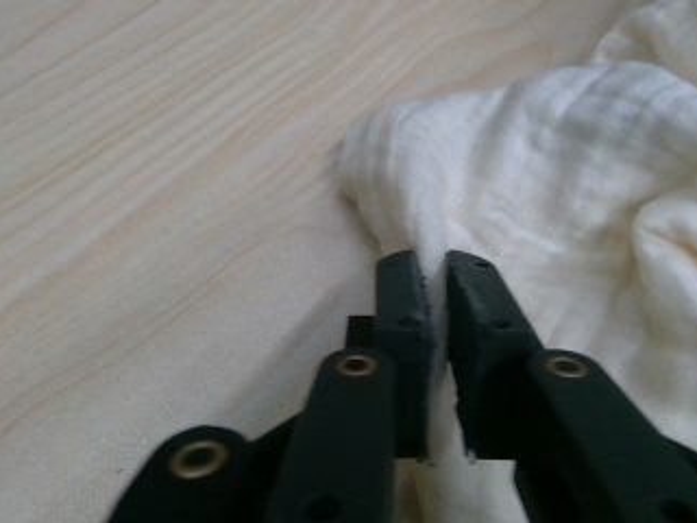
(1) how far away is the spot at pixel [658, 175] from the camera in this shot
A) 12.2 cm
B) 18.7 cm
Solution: A
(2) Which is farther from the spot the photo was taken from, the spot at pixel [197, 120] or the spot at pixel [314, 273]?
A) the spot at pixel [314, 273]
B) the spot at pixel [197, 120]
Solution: B
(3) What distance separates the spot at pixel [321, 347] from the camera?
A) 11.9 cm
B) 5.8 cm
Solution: A
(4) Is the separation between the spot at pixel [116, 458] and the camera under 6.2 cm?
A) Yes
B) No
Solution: B
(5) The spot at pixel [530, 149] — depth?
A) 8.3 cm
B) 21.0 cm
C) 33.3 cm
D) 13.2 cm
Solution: D
